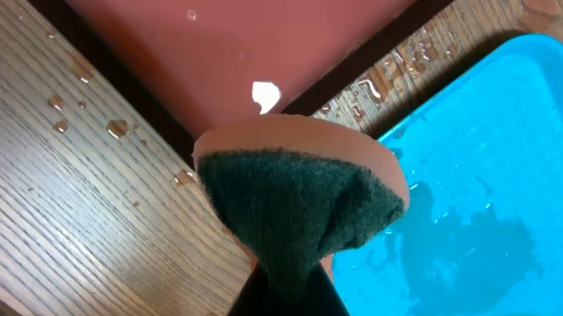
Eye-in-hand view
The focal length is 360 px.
depth of pixel 42,154 -> Approx. 241 millimeters.
I need to know: is pixel 169,284 nearer the camera than pixel 55,152 is? Return a boolean. -> False
Camera-to-pixel 141,218 range? -> Approx. 267 millimeters.
From pixel 134,184, how far is pixel 169,284? -> Approx. 90 millimeters.
Estimate how far from the lens pixel 359,50 is. -> Approx. 244 millimeters.
Measure pixel 141,218 to pixel 55,152, straight line. -> Approx. 74 millimeters.
Compare the depth of pixel 134,184 and pixel 276,155. Which is farther? -> Pixel 134,184.
